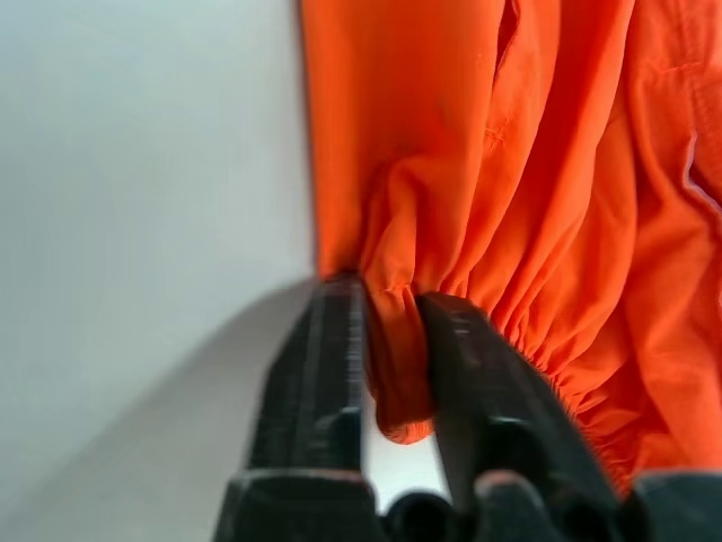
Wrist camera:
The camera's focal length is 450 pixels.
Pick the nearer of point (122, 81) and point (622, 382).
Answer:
point (122, 81)
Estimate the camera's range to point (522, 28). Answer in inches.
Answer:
4
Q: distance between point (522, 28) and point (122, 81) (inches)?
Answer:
3
